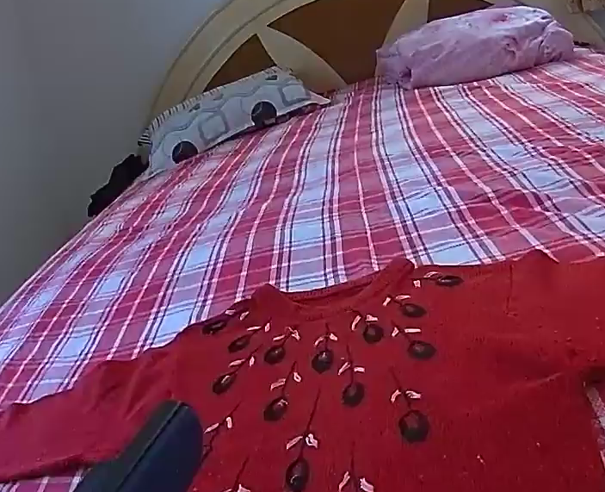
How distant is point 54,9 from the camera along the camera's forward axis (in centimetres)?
196.8

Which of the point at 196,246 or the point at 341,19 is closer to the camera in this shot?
the point at 196,246

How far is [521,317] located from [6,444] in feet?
1.71

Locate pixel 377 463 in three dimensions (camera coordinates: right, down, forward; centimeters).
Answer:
(4.2, 13.6, 31.0)

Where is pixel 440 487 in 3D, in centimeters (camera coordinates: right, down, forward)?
(7.4, 13.9, 27.6)

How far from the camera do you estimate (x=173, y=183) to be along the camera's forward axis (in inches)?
54.16

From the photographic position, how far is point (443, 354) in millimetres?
387

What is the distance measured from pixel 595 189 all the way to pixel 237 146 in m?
1.11

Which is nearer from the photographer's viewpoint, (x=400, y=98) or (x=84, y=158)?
(x=400, y=98)

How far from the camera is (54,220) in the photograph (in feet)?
6.81

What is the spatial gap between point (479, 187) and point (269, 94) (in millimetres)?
1095

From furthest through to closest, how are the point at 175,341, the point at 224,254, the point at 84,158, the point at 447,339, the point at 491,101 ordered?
the point at 84,158 > the point at 491,101 > the point at 224,254 > the point at 175,341 > the point at 447,339

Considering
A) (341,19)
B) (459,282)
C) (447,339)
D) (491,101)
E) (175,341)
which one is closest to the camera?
(447,339)

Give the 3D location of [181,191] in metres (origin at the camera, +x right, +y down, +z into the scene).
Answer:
(-0.292, -0.127, 1.245)

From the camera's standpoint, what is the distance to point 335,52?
1902mm

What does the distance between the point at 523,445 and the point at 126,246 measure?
875 mm

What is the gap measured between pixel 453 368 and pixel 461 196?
15.15 inches

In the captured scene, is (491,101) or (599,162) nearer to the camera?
(599,162)

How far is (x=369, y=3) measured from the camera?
1810 mm

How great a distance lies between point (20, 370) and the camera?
645 millimetres

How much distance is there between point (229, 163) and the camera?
136.3 cm

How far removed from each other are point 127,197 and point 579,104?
1167mm

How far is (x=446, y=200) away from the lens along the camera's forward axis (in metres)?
0.71
